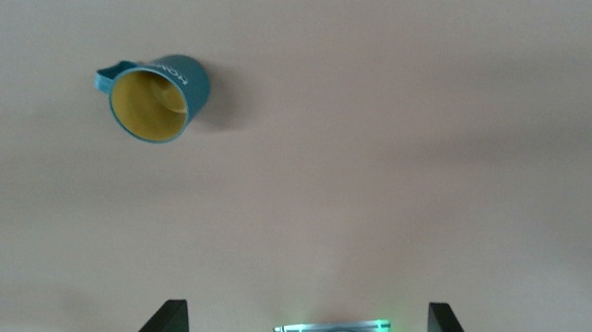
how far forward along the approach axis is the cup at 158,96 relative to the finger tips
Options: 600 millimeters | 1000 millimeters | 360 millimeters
360 millimeters

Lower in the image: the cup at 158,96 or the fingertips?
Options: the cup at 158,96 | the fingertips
the fingertips

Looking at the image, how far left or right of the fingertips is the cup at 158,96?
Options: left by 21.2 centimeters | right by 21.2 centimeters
left by 21.2 centimeters

